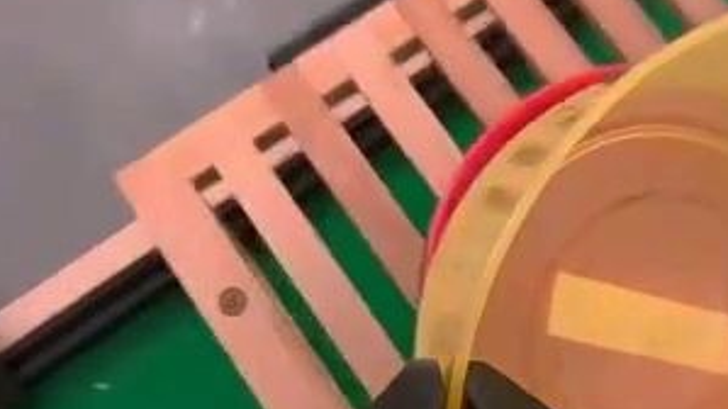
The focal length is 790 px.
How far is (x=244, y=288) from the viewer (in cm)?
25.0

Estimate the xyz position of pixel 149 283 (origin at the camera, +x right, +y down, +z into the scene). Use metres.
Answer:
(-0.112, 0.042, 0.414)

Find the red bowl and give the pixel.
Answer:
(483,147)

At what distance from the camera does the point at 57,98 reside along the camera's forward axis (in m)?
1.237

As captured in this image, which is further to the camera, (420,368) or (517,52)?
(517,52)

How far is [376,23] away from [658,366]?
0.520ft

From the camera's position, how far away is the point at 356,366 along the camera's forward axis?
245mm

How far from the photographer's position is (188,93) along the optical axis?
123.8 centimetres

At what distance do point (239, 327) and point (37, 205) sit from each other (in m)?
1.055

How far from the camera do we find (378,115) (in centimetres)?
26.6

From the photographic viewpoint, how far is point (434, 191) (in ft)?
0.850

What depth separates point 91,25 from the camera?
1.265 metres

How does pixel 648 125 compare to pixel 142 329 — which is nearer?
pixel 648 125

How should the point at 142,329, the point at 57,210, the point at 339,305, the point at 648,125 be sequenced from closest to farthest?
the point at 648,125 < the point at 339,305 < the point at 142,329 < the point at 57,210

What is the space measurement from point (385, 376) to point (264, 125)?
0.091 metres

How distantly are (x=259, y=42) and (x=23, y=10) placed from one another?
380mm

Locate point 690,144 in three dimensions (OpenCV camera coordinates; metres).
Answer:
(0.061, -0.011, 0.147)

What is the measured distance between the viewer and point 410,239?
253mm
